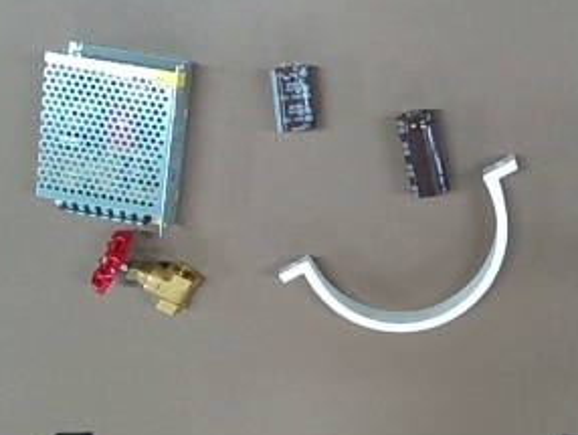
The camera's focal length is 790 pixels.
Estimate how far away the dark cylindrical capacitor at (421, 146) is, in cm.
57.7
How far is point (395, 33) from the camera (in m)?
0.58
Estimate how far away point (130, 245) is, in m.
0.63
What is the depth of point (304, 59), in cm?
58.8
